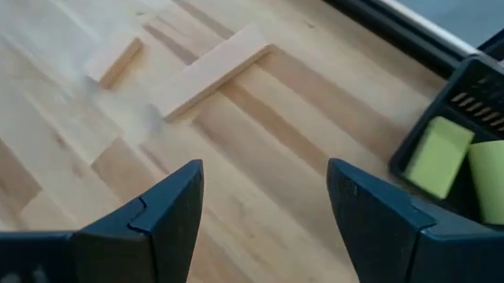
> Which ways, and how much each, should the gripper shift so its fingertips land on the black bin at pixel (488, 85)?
0.174 meters to the right, 0.005 meters up and 0.116 meters forward.
